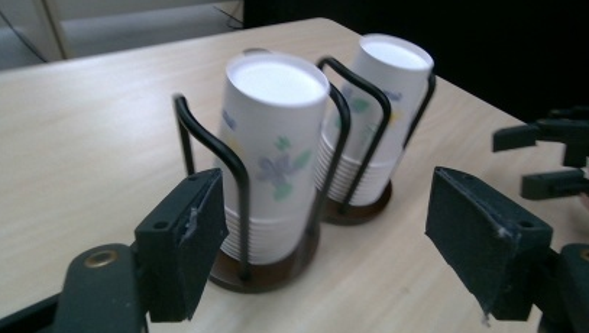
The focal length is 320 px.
* **the spot at pixel (x=243, y=235) depth:** 17.7cm
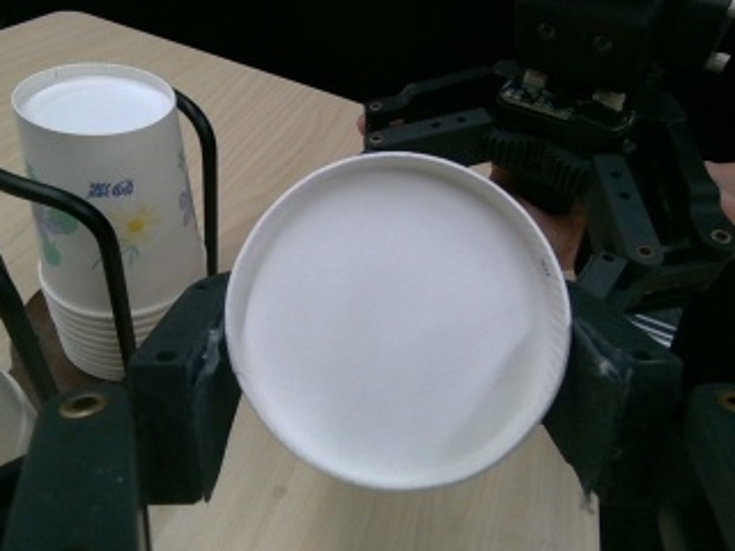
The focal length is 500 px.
* **the spot at pixel (x=97, y=184) depth:** 16.3cm
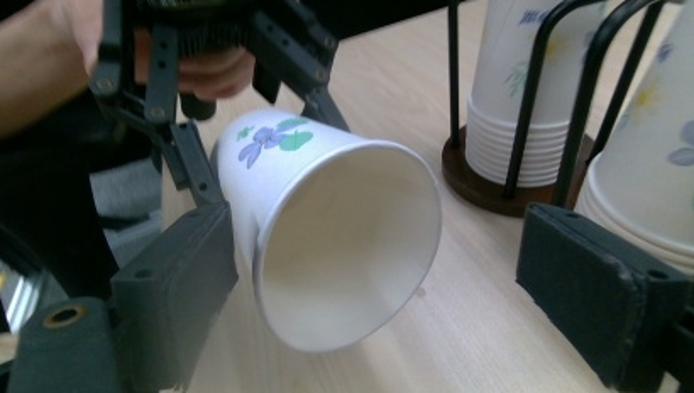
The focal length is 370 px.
* **the spot at pixel (x=545, y=238) depth:** 8.3cm
